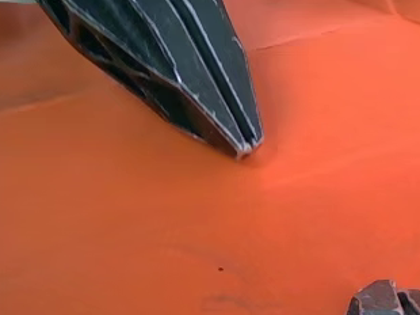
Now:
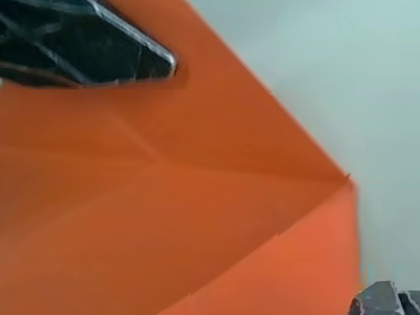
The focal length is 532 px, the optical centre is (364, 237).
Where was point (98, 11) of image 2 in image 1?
moved
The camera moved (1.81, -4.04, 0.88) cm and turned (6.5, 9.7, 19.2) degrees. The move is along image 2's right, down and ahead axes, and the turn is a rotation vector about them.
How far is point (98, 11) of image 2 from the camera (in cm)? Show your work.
In image 1: it moved, so can't triangulate
Depth ≈ 11.1 cm
